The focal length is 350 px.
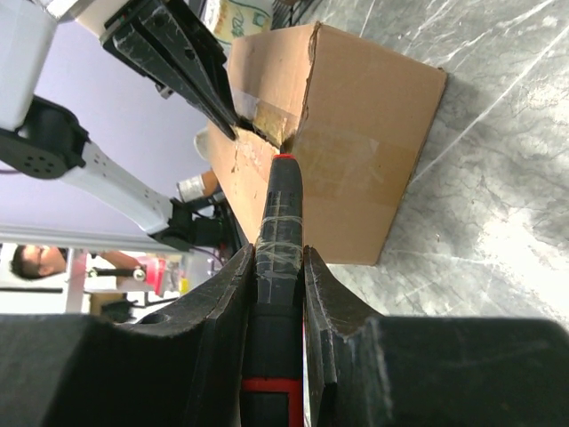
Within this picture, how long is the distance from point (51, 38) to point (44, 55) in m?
0.024

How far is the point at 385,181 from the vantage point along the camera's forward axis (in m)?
0.259

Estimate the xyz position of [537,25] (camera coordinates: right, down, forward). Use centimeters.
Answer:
(13.8, -10.5, 19.4)

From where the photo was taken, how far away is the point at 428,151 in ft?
0.838

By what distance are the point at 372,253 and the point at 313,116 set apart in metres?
0.128

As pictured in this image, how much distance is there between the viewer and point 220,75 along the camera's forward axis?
34.1cm

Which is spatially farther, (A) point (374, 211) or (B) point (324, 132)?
(A) point (374, 211)

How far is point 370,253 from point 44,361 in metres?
0.270

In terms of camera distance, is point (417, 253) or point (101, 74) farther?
point (101, 74)

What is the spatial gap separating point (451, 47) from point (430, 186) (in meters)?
0.101

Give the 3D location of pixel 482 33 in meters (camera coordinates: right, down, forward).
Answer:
(0.125, -0.117, 0.226)

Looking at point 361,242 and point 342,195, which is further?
point 361,242

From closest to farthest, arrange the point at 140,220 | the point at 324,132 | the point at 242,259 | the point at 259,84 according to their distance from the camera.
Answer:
1. the point at 242,259
2. the point at 324,132
3. the point at 259,84
4. the point at 140,220

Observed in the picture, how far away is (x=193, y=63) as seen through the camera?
0.296 meters

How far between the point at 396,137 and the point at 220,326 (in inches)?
8.16

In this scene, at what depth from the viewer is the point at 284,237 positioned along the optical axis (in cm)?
13.0

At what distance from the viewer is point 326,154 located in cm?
23.3

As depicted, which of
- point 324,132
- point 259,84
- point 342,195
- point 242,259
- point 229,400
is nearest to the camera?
point 229,400

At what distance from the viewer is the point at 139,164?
35.96 inches

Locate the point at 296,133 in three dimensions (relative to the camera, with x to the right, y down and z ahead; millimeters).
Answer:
(3, -49, 221)

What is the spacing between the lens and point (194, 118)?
888 mm

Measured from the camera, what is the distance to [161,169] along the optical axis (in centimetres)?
94.1

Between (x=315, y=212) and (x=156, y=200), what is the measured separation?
459mm
